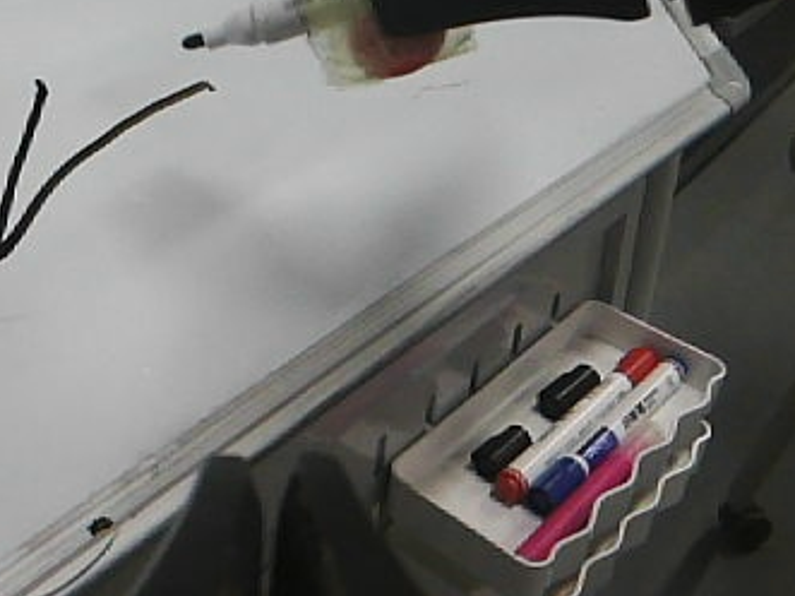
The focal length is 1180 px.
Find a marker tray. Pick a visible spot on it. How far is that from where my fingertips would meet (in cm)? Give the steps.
Where the fingertips would meet: at (266, 541), depth ≈ 11.6 cm
Marker tray: at (452, 534), depth ≈ 54.8 cm
Ahead = object depth − fingertip depth = 54.8 − 11.6 = 43.2 cm
Right of the fingertips ≈ 8.4 cm
Down from the fingertips ≈ 11.9 cm
Total distance = √(ahead² + right² + down²) = √(43.2² + 8.4² + 11.9²) = 45.6 cm
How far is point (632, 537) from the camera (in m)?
0.615
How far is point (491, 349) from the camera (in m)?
0.622
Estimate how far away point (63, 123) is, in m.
0.379
